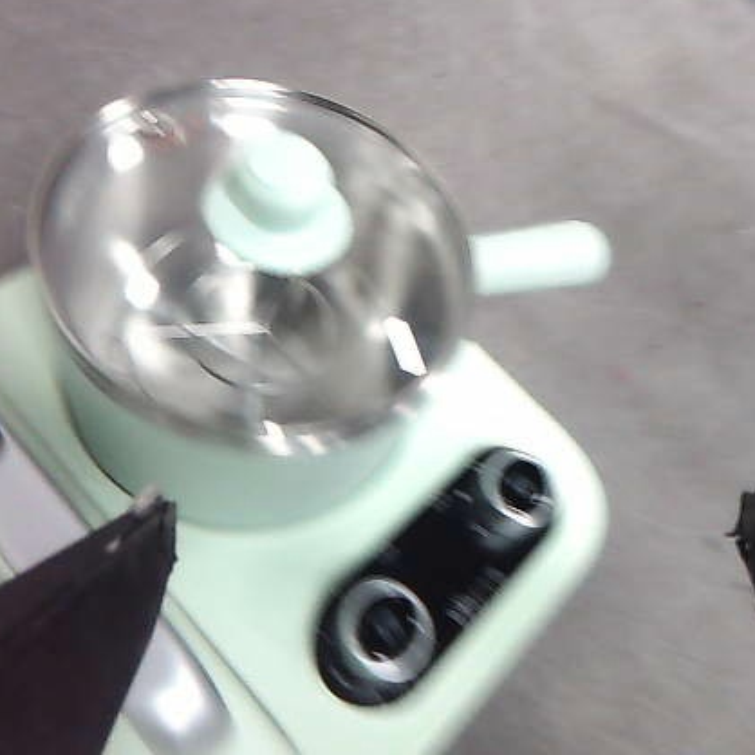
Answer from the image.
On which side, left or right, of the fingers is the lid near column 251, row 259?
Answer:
Should be left.
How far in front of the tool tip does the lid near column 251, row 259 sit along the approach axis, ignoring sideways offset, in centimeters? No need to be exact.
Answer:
The lid near column 251, row 259: 16 centimeters.
